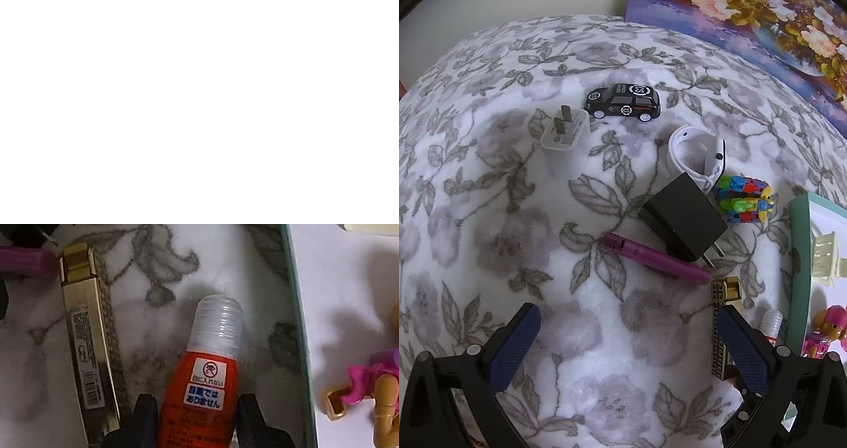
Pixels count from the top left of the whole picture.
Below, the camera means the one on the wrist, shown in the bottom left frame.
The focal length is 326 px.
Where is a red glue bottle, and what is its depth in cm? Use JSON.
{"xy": [197, 412], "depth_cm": 10.8}
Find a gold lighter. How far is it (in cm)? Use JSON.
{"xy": [89, 349], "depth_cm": 11.6}
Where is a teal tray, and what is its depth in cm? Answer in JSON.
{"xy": [293, 253], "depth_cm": 10.6}
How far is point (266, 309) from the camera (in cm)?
13.4
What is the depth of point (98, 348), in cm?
11.6
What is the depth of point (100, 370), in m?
0.114
